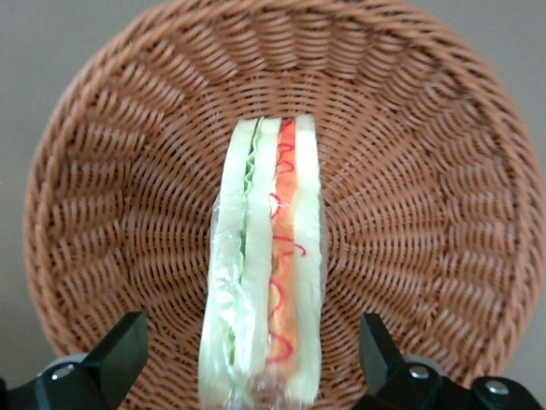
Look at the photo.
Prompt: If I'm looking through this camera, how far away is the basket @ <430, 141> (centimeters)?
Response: 22.9

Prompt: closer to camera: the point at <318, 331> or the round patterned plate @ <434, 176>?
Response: not in view

